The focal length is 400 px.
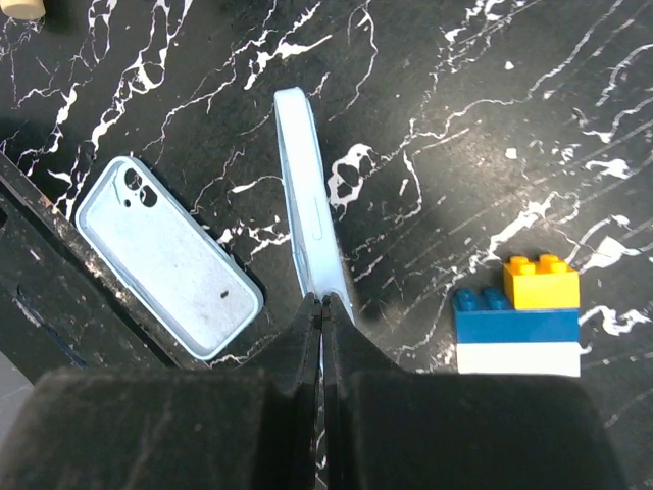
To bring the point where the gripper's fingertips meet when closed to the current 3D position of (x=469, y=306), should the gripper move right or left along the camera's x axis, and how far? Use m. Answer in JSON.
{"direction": "right", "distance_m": 0.082}

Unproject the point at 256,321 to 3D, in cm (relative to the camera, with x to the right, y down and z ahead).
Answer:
(-5.1, 5.2, 29.2)

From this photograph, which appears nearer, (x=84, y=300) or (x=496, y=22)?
(x=496, y=22)

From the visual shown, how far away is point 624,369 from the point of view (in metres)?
0.239

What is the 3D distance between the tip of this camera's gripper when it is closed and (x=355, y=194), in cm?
12.3

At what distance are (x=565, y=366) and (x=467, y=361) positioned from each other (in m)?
0.051

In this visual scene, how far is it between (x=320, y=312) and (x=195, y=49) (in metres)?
0.227

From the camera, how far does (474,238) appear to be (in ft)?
0.806

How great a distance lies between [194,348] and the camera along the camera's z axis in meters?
0.300

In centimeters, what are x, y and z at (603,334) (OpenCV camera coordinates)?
(16.7, 5.1, 23.8)

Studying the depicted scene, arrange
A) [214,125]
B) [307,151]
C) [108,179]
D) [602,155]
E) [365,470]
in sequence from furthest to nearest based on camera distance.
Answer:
[108,179], [214,125], [602,155], [307,151], [365,470]

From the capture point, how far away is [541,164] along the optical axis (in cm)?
23.0

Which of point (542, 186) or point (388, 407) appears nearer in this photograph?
point (388, 407)

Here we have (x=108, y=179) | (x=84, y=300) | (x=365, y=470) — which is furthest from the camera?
(x=84, y=300)

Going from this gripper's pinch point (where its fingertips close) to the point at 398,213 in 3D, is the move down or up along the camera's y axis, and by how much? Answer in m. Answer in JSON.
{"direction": "up", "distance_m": 0.042}

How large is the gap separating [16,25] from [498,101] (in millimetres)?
345

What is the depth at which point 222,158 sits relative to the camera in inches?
10.83

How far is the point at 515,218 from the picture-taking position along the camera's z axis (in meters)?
0.238

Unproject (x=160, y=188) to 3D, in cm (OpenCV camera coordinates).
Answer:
(-11.8, -4.3, 28.2)

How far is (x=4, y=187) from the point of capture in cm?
32.8

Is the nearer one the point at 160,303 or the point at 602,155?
the point at 602,155

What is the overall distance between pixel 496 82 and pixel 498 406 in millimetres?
238

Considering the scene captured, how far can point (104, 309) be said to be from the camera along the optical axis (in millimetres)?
328

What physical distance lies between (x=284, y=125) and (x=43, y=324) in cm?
32.6

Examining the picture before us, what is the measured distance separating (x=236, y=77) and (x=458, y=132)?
0.147m

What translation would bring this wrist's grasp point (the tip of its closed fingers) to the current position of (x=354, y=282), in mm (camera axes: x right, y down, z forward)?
(20, 2, 119)

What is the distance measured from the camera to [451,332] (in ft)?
0.852
